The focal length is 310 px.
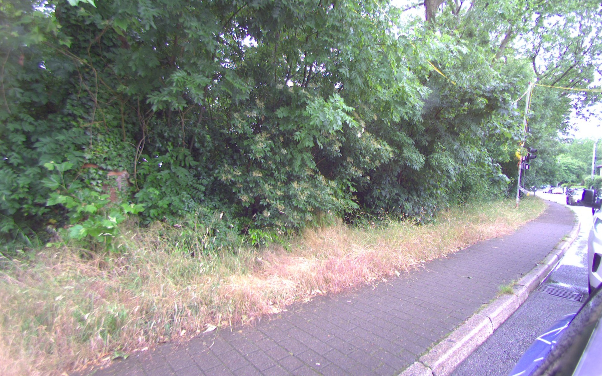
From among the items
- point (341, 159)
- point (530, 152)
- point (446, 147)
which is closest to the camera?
point (341, 159)

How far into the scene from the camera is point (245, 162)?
4.93 metres

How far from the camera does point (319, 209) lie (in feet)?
19.3

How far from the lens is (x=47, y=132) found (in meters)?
3.74

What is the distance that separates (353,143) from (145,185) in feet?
11.6

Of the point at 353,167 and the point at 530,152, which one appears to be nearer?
the point at 353,167

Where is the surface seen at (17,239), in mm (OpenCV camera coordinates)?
(-3108, 587, 3464)

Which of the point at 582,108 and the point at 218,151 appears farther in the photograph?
the point at 582,108

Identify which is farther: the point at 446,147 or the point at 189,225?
the point at 446,147

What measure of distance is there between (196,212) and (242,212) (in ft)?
6.36

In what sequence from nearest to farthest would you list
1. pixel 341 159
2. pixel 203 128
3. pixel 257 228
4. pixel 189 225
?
pixel 189 225
pixel 203 128
pixel 257 228
pixel 341 159

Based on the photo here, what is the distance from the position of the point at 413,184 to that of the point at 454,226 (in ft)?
7.13

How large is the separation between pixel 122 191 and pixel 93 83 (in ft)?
4.38

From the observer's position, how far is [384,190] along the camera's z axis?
769cm

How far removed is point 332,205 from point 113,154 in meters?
3.37

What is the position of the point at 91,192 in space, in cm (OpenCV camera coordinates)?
(-250, 10, 380)

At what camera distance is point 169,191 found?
14.5 feet

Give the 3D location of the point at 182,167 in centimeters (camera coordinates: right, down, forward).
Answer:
(-170, -24, 463)

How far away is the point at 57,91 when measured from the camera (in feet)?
12.5

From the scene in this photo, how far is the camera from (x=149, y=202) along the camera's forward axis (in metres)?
4.09

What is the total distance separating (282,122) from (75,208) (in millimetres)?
2722

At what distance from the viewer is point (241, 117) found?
4.37 meters

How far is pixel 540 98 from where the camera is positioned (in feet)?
49.4
